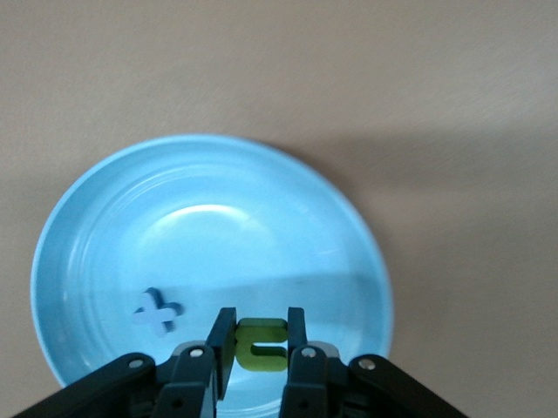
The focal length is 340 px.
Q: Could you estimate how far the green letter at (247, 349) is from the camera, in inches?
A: Somewhere near 5.8 inches.
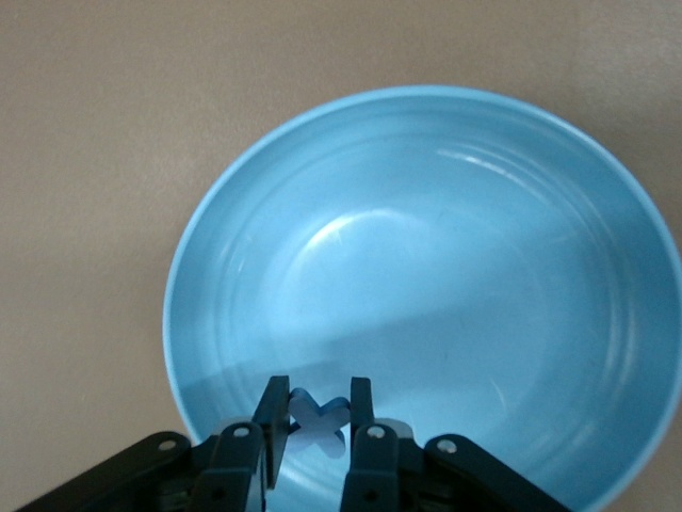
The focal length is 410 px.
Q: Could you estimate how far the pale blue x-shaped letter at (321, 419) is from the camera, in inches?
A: Somewhere near 5.8 inches.
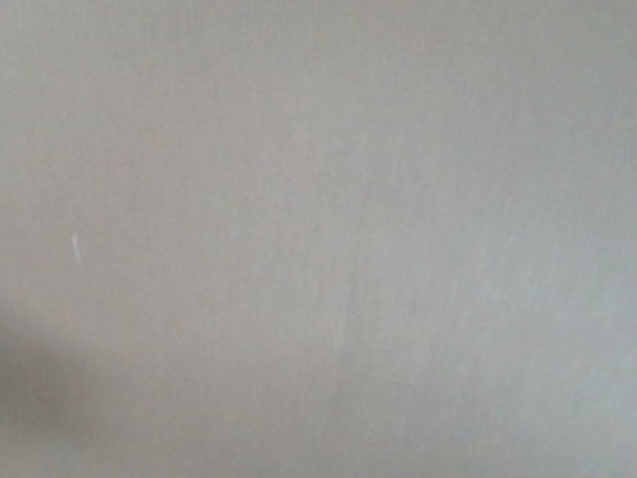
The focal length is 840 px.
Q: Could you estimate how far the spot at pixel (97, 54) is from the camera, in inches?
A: Somewhere near 8.4 inches.
